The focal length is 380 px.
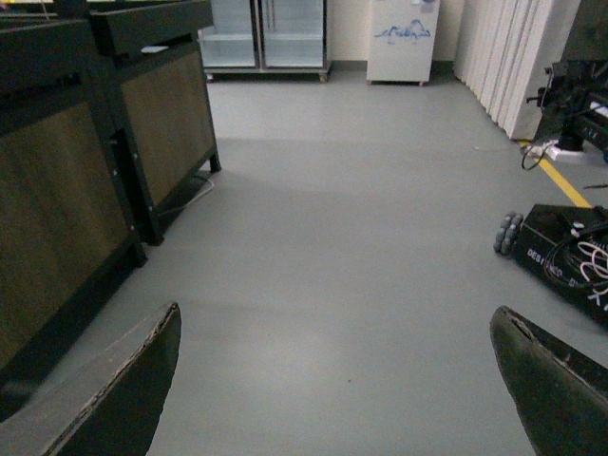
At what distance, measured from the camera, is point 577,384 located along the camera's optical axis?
7.2cm

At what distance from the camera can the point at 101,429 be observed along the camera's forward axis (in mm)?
67

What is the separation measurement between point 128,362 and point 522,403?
0.087 meters

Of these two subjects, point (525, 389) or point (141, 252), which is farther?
point (141, 252)

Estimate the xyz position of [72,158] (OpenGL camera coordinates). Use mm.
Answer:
(-610, 196, -988)

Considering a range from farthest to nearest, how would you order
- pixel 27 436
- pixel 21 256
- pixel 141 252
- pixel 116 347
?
pixel 141 252
pixel 21 256
pixel 116 347
pixel 27 436

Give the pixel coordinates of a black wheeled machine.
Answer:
(560, 249)

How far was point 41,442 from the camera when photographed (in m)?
0.057

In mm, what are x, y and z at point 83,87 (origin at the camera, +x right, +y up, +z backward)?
(-595, 390, -1009)

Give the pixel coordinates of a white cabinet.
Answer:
[403,41]

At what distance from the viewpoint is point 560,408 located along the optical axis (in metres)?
0.076

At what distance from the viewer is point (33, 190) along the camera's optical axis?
2.874 feet

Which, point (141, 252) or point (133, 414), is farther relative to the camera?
point (141, 252)

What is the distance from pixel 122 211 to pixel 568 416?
130.0cm

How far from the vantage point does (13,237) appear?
83.1 centimetres

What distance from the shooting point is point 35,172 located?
2.889 ft

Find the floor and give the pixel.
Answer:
(361, 237)

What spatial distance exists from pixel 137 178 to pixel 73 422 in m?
1.294

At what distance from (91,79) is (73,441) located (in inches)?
47.75

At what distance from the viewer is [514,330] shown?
0.089m
